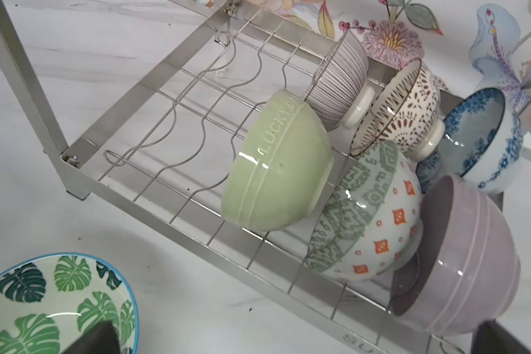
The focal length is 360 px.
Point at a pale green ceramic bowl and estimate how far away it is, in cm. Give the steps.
Position in the image: (283, 162)
Edge pixels: (252, 229), (311, 108)
Apparent size = sqrt((311 - 252)**2 + (229 - 108)**2) = 135 px
True size ~ 9.8 cm
Depth = focal length * true size / apparent size = 360 * 9.8 / 135 = 26.1 cm
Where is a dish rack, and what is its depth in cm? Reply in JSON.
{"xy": [153, 154], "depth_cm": 39.7}
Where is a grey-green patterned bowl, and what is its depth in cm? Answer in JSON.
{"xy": [49, 298], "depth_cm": 27.9}
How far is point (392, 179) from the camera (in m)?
0.250
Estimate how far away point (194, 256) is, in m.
0.339
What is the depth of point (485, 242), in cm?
23.4
